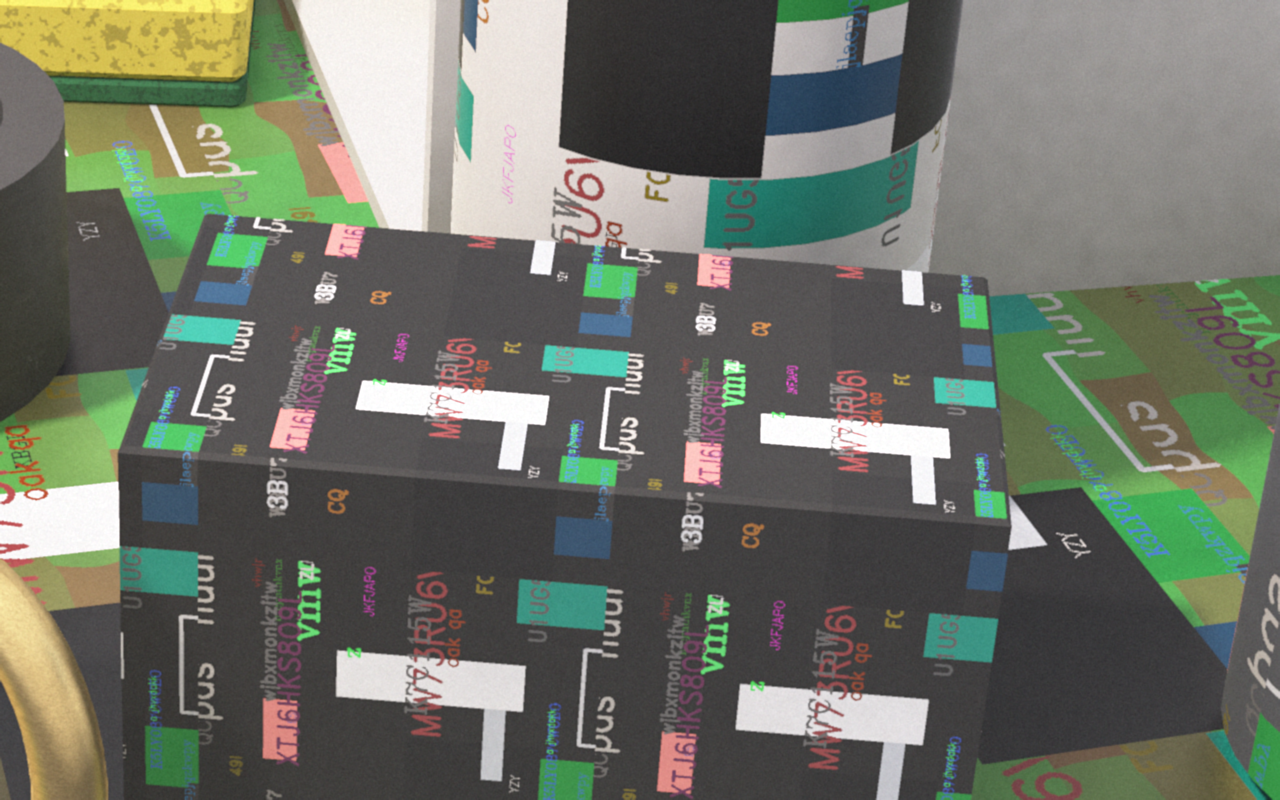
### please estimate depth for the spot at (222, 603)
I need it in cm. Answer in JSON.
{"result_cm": 46.3}

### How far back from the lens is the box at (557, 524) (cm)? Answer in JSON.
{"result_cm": 45.3}

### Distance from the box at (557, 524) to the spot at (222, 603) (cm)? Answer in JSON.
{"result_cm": 5.1}

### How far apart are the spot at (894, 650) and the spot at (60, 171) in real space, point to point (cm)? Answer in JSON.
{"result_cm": 21.9}

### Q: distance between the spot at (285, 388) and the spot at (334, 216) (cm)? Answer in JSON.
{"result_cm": 22.0}

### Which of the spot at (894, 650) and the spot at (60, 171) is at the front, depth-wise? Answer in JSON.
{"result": "spot at (894, 650)"}

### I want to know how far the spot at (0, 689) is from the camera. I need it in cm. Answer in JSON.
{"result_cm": 53.0}

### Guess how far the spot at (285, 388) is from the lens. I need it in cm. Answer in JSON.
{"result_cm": 46.7}

